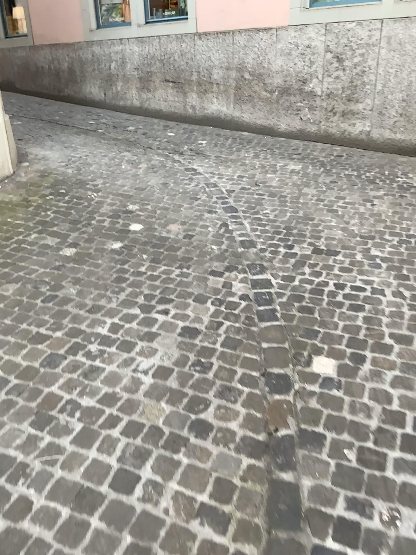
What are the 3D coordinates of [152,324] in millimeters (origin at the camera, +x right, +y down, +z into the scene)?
(-284, 236, 2409)

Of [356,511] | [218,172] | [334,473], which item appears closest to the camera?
[356,511]

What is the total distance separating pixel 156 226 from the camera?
138 inches

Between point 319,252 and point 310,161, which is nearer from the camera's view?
point 319,252

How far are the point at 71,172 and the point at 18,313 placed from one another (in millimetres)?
2378

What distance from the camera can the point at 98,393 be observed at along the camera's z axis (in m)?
1.98

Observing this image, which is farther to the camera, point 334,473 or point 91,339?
point 91,339

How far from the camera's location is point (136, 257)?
3.06 m

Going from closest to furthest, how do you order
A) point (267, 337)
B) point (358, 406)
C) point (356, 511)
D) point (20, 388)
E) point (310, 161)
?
1. point (356, 511)
2. point (358, 406)
3. point (20, 388)
4. point (267, 337)
5. point (310, 161)

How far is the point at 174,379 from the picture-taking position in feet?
6.72

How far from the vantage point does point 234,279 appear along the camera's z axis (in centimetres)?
280

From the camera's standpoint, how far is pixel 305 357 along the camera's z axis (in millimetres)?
2147

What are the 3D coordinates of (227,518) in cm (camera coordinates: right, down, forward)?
(6, 75, 149)

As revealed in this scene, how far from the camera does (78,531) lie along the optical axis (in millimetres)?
1462

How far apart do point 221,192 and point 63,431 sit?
2.75 metres

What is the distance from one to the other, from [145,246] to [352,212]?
1628 mm

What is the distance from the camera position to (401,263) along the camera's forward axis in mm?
2880

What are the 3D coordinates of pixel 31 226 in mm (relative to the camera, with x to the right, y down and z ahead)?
(-1309, -382, 3517)

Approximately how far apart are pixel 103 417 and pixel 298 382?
82cm

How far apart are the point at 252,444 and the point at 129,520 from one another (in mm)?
498

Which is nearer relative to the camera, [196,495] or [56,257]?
[196,495]

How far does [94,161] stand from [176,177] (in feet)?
3.22

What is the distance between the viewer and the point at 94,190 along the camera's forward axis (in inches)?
164
